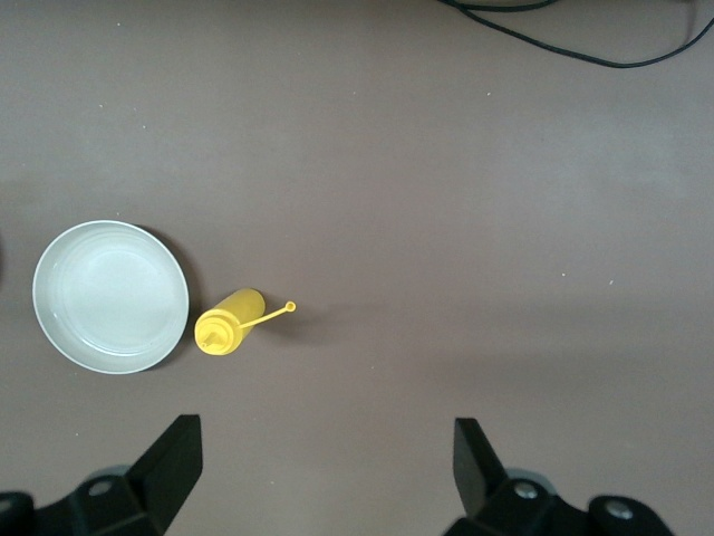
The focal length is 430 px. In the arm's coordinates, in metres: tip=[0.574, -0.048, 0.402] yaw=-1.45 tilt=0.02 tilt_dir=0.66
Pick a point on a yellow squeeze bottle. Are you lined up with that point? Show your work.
Yellow squeeze bottle: at (224, 324)
Going straight down, the gripper lands at: (351, 284)
Gap right in the picture ≈ -0.123 m
Gap up in the picture ≈ -0.018 m
Picture right, in the arm's axes = (cos(yaw), sin(yaw)) = (cos(-1.45), sin(-1.45)) = (0.121, -0.993)
Picture up, in the arm's axes = (-sin(yaw), cos(yaw)) = (0.993, 0.121)
Move = gap right × picture right + gap up × picture up = -0.123 × (0.121, -0.993) + (-0.018) × (0.993, 0.121) = (-0.033, 0.120) m
Target = tip + move = (0.574, -0.048) + (-0.033, 0.120) = (0.541, 0.072) m
Length of the move = √((-0.033)² + 0.120²) = 0.124 m
Lined up (within 0.02 m)? 0.124 ≥ 0.02, so no
